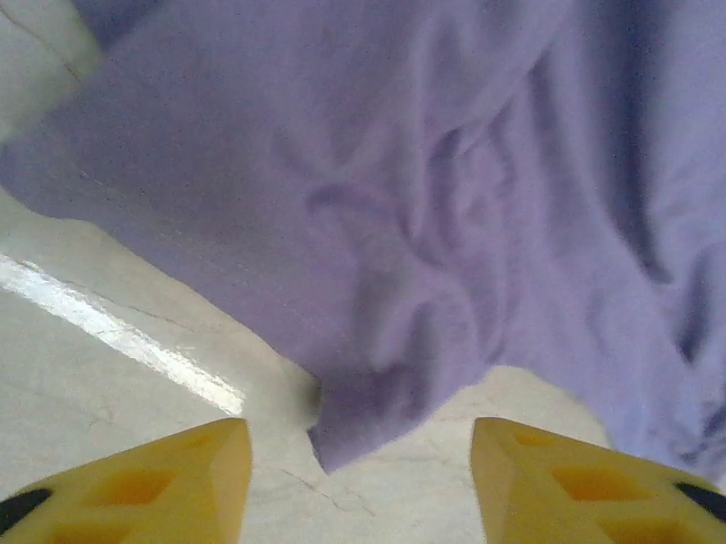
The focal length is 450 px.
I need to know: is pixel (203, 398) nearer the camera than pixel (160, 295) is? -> no
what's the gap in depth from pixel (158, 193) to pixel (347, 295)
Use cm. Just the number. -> 4.0
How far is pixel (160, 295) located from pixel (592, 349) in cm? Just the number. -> 22.0
